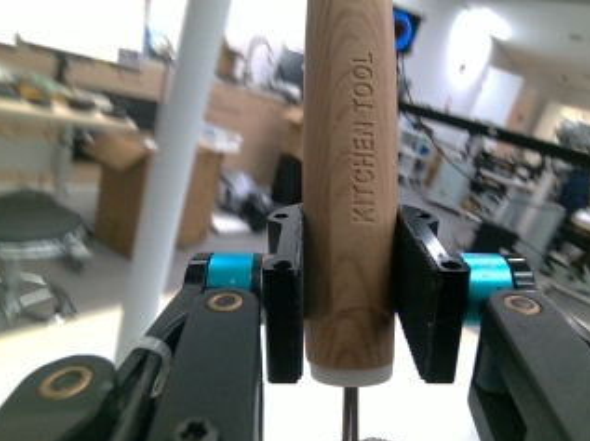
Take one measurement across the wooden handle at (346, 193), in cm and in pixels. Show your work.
Physical size ~ 2.0 cm
Endpoints: (304, 193), (395, 193)
Apparent size = 395 - 304 = 91 px
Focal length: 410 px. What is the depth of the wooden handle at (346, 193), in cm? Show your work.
Distance from the camera = focal length * physical size / apparent size = 410 * 2.0 / 91 = 9.0 cm
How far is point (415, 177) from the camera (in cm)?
549.7
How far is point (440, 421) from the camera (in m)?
0.469
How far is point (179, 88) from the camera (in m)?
0.192
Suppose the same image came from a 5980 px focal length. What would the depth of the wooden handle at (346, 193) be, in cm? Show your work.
Distance from the camera = focal length * physical size / apparent size = 5980 * 2.0 / 91 = 131.4 cm
